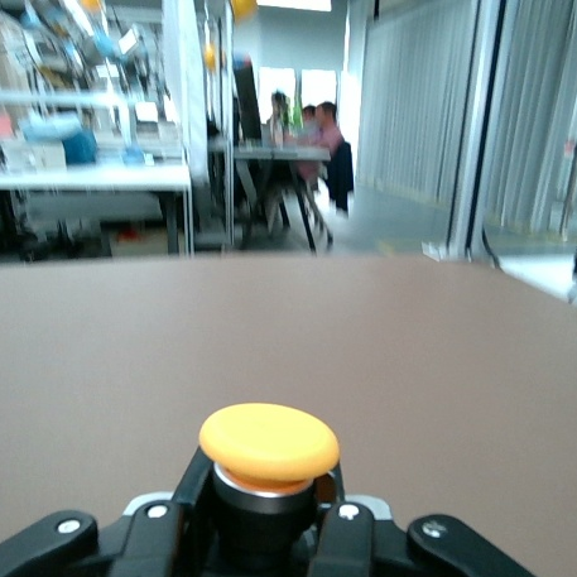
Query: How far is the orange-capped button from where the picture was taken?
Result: ~12.6 centimetres
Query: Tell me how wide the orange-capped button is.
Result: ~3.8 centimetres
